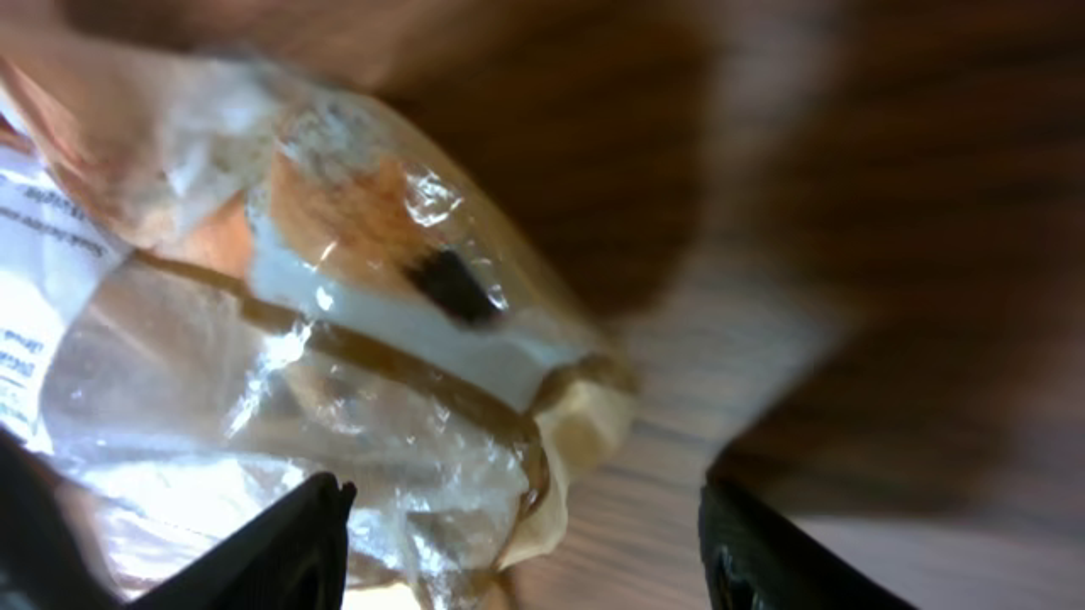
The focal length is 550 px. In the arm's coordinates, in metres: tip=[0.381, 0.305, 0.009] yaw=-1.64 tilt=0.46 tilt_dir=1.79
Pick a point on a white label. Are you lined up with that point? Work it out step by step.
White label: pixel (58, 253)
Spot straight below the gripper: (565, 455)
Offset right in the image ≈ -0.145 m
Offset up in the image ≈ 0.014 m
Image right, in the arm's axes = (cos(yaw), sin(yaw)) = (cos(-1.64), sin(-1.64)) = (-0.069, -0.998)
Image up, in the arm's axes = (-sin(yaw), cos(yaw)) = (0.998, -0.069)
Move = offset right × image right + offset up × image up = -0.145 × (-0.069, -0.998) + 0.014 × (0.998, -0.069) = (0.024, 0.144) m
New position = tip + move = (0.381, 0.305) + (0.024, 0.144) = (0.405, 0.449) m
Length of the move = √(0.024² + 0.144²) = 0.146 m
Lined up (within 0.02 m)? 0.146 ≥ 0.02, so no
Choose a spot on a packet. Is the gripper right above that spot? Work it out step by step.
Packet: pixel (314, 322)
Spot straight below the gripper: (565, 455)
Offset right in the image ≈ -0.055 m
Offset up in the image ≈ 0.016 m
Image right, in the arm's axes = (cos(yaw), sin(yaw)) = (cos(-1.64), sin(-1.64)) = (-0.069, -0.998)
Image up, in the arm's axes = (-sin(yaw), cos(yaw)) = (0.998, -0.069)
Move = offset right × image right + offset up × image up = -0.055 × (-0.069, -0.998) + 0.016 × (0.998, -0.069) = (0.020, 0.054) m
New position = tip + move = (0.381, 0.305) + (0.020, 0.054) = (0.401, 0.359) m
Length of the move = √(0.020² + 0.054²) = 0.058 m
Lined up (within 0.02 m)? 0.058 ≥ 0.02, so no
